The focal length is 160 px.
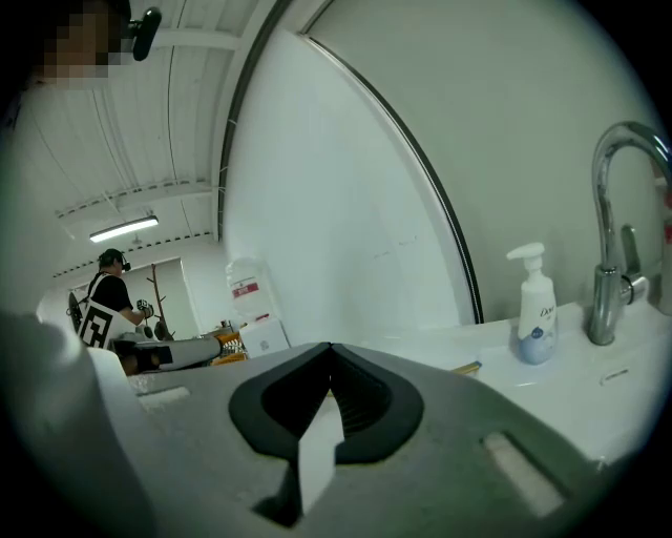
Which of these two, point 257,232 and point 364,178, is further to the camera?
point 257,232

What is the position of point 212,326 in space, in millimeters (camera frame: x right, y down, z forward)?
(-2740, 1313, 2913)

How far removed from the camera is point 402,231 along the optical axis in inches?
12.37

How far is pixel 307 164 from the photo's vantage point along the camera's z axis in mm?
493

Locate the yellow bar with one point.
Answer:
[466,368]

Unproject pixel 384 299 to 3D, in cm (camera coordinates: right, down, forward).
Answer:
(12.8, 8.3, 39.2)

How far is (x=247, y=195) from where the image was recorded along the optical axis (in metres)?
1.092

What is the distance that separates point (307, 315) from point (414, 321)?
0.531 meters

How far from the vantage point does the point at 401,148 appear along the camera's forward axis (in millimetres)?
316

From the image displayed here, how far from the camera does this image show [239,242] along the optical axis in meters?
1.598

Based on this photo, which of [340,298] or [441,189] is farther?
[340,298]

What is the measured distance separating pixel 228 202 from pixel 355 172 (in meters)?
2.174

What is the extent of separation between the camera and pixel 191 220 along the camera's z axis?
92.97 inches

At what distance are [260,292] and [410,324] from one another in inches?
40.78

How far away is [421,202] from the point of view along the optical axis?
270 mm

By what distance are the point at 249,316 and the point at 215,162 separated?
1.784 metres

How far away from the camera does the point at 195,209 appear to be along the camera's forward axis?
217.2cm

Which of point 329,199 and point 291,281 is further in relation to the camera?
point 291,281
